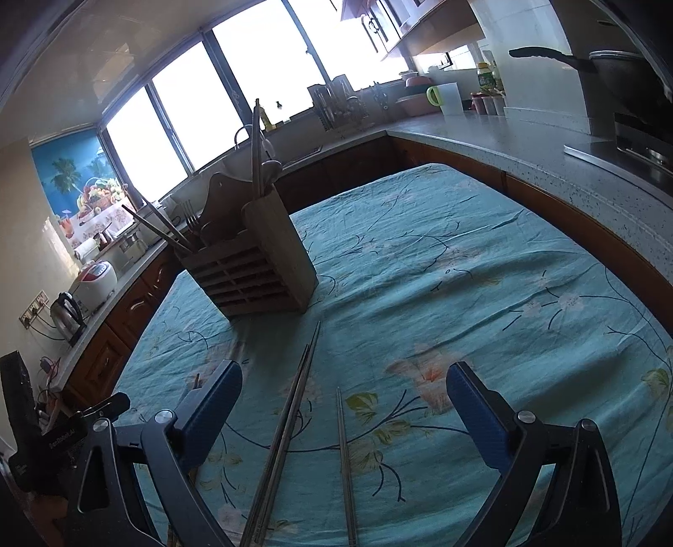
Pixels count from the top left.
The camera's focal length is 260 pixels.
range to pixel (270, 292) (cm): 29.0
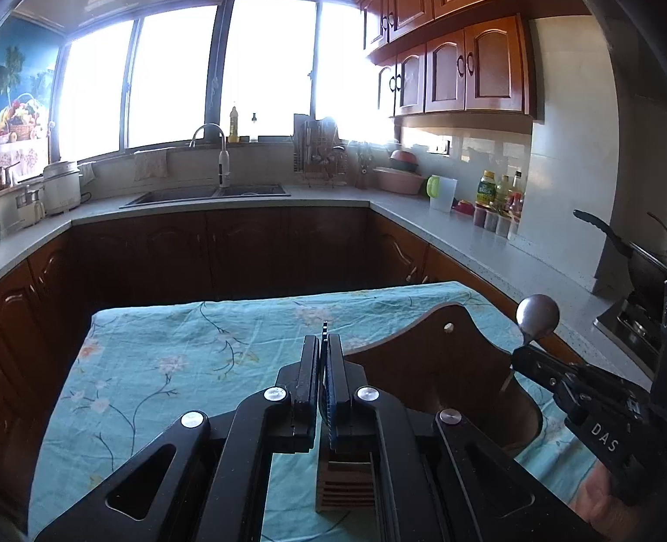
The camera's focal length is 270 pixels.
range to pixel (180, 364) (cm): 29.9
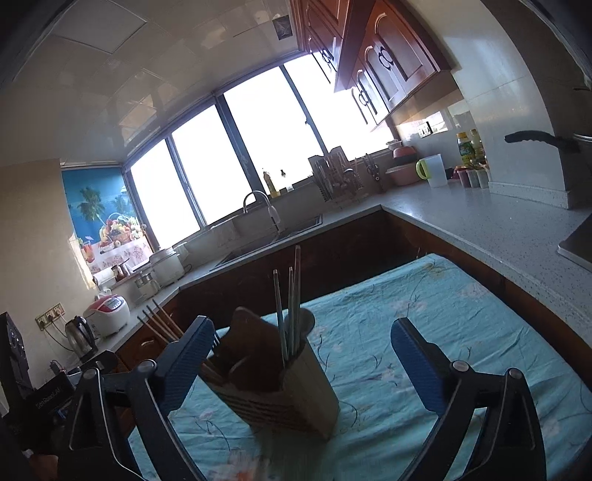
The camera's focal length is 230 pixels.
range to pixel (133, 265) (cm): 176.1
